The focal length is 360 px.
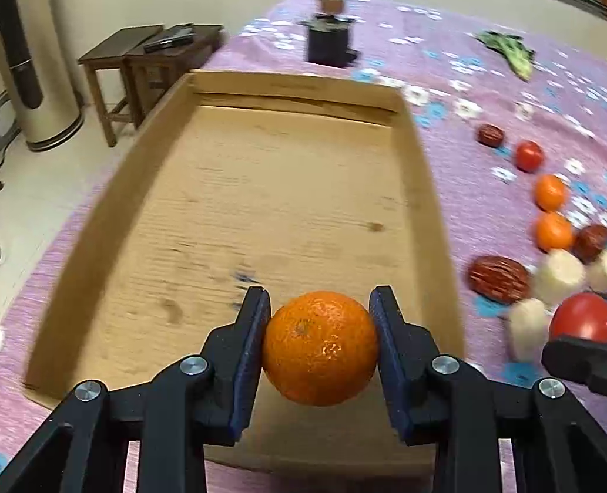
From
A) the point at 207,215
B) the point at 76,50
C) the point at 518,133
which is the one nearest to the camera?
the point at 207,215

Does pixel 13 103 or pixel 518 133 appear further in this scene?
pixel 13 103

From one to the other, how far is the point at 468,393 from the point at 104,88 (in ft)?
6.67

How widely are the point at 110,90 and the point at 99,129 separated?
219mm

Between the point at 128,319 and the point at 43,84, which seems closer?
the point at 128,319

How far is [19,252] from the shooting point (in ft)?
3.68

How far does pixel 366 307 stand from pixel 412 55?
1.348 feet

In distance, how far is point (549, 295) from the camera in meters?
0.19

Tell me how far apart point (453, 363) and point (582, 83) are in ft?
2.22

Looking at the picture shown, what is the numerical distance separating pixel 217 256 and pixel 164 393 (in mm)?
151

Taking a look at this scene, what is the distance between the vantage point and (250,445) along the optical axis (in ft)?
0.51

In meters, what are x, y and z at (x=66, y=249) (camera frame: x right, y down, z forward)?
(-0.171, 0.007, 0.222)

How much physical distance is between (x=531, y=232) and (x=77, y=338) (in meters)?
0.32

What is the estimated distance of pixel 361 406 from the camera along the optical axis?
0.17m

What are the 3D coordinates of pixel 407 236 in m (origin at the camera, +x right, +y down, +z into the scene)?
(0.071, -0.006, 0.242)

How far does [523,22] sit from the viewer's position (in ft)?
3.37

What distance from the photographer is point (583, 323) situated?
0.355ft

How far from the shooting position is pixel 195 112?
1.044 ft

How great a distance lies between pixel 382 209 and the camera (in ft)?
0.84

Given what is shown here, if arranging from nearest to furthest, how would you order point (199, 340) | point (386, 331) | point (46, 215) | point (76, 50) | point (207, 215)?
point (386, 331)
point (199, 340)
point (207, 215)
point (46, 215)
point (76, 50)

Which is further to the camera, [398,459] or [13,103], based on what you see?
[13,103]

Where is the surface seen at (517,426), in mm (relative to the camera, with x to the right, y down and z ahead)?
(48, 44, 66)

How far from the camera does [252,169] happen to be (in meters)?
0.27
